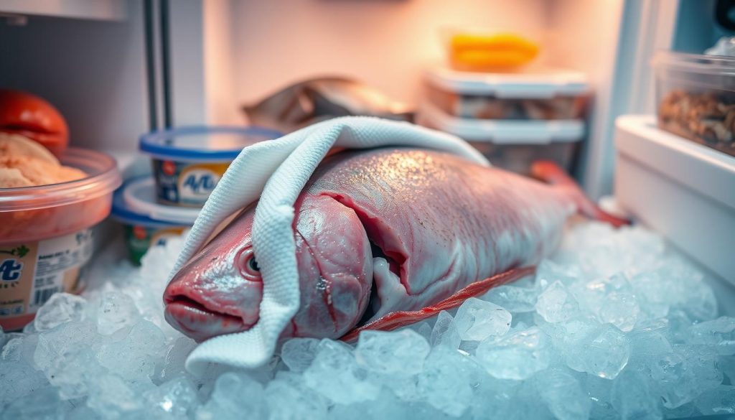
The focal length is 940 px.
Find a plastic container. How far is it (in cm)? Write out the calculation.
Location: (512, 138)
Opposite edges: (418, 120), (577, 148)
Span in pixels = √((577 − 418)² + (148 − 120)²) = 161 px
Actual span ≈ 17.7 cm
Depth = focal length × actual span ÷ span in pixels = 940 × 17.7 ÷ 161 = 103.3 cm
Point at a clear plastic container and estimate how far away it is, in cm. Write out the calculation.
Location: (509, 93)
Opposite edges: (427, 92), (586, 96)
Span in pixels = √((586 − 427)² + (96 − 92)²) = 159 px
Actual span ≈ 17.2 cm
Depth = focal length × actual span ÷ span in pixels = 940 × 17.2 ÷ 159 = 101.7 cm
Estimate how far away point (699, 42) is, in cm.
91.9
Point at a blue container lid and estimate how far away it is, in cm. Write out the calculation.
Location: (203, 142)
Opposite edges: (140, 146), (282, 134)
Span in pixels = √((282 − 140)² + (146 − 134)²) = 143 px
Actual span ≈ 13.2 cm
Depth = focal length × actual span ÷ span in pixels = 940 × 13.2 ÷ 143 = 86.8 cm
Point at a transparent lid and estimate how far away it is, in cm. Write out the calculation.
Location: (511, 82)
Opposite edges: (427, 80), (587, 84)
Span in pixels = √((587 − 427)² + (84 − 80)²) = 160 px
Actual span ≈ 17.2 cm
Depth = focal length × actual span ÷ span in pixels = 940 × 17.2 ÷ 160 = 101.0 cm
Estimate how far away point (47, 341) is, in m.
0.651
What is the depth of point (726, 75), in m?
0.761
